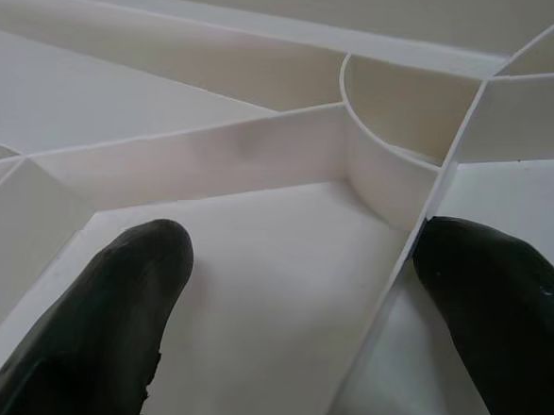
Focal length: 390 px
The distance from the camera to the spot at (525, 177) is 11 cm.
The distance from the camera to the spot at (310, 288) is 11 cm.
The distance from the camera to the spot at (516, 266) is 7 cm.
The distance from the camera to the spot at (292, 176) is 13 cm.
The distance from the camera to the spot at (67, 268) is 13 cm.
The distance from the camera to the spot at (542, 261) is 7 cm.
